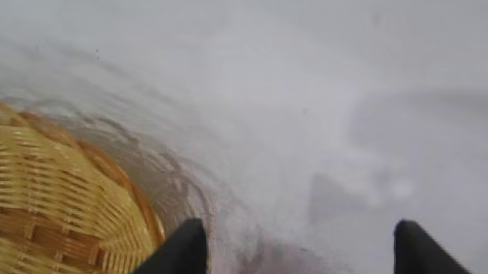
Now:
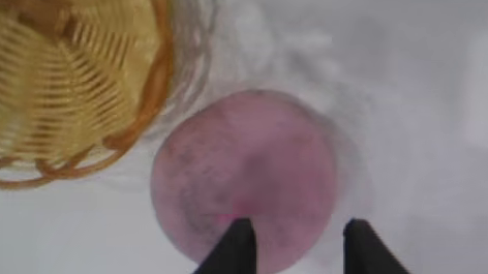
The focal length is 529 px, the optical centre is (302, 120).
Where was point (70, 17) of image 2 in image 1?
[99, 250]
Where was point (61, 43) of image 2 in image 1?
[94, 273]
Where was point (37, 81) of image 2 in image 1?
out of view
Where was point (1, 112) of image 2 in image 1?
out of view
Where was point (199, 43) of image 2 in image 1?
hidden
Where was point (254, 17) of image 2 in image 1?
[240, 216]
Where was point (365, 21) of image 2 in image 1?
[327, 200]
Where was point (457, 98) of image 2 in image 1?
hidden
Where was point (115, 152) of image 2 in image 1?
out of view
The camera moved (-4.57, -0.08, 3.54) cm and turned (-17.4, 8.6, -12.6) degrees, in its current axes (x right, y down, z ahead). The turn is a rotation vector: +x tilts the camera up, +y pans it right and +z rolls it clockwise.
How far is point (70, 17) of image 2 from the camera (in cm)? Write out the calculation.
Same point in image 1: (99, 250)
Lens distortion: small
With the camera's turn undone = (99, 250) rotated by (17.4, -8.6, 12.6) degrees = (-2, 32)
Shift in x = -2 − 70 = -72 px
Pixels from centre = -2 − 302 = -304 px
Depth = (focal length × move right − pixels from centre × move ahead) / shift = (529 × (-4.57) − (-304) × 3.54) / (-72) = (-2417.53 − (-1076.16)) / (-72) = -1341.37 / (-72) = 18.6 cm
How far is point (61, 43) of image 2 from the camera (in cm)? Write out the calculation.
Same point in image 1: (94, 273)
Lens distortion: small
With the camera's turn undone = (94, 273) rotated by (17.4, -8.6, 12.6) degrees = (-9, 55)
Shift in x = -9 − 61 = -70 px
Pixels from centre = -9 − 302 = -311 px
Depth = (focal length × move right − pixels from centre × move ahead) / shift = (529 × (-4.57) − (-311) × 3.54) / (-70) = (-2417.53 − (-1100.94)) / (-70) = -1316.59 / (-70) = 18.8 cm
